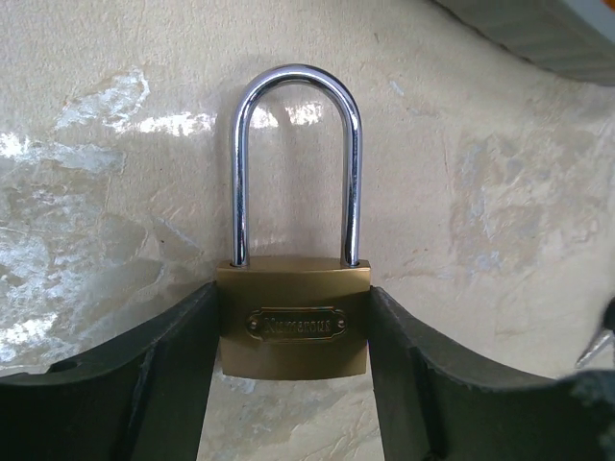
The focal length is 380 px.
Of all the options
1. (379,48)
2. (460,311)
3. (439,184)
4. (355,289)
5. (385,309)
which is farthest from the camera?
(460,311)

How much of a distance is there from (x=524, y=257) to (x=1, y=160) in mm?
253

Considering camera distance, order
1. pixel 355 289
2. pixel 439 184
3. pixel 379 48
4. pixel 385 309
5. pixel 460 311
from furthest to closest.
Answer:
pixel 460 311 > pixel 439 184 > pixel 379 48 > pixel 355 289 > pixel 385 309

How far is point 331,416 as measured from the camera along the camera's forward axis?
186 mm

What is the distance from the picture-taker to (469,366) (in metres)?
0.075

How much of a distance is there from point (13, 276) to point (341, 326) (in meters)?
0.113

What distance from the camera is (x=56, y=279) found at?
128 mm

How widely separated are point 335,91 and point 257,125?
0.120 ft

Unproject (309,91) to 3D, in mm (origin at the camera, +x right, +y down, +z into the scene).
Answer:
(-2, -58, 153)

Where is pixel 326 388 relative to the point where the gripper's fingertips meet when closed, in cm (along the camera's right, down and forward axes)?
(1.4, 5.1, 3.4)

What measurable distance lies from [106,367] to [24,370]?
8.5 centimetres

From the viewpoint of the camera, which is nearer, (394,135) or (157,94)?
(157,94)

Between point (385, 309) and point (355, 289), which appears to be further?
point (355, 289)

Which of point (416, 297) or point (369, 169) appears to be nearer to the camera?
point (369, 169)

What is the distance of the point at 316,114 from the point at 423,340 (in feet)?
0.337

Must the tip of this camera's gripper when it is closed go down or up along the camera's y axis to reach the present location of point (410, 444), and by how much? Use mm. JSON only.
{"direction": "down", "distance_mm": 25}

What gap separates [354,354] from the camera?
143mm

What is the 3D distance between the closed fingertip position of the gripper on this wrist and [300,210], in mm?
36

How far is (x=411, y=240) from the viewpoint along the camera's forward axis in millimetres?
188

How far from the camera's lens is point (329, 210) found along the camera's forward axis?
166 millimetres

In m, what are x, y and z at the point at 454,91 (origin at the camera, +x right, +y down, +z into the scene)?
(0.069, -0.070, 0.183)

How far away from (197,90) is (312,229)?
7.1 centimetres

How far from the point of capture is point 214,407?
0.526 feet

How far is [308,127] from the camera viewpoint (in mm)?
156

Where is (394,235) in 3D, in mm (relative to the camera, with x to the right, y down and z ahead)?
(39, 1, 183)

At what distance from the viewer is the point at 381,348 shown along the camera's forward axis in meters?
0.120

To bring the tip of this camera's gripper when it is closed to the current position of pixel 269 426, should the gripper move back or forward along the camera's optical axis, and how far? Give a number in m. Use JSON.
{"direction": "forward", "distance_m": 0.025}
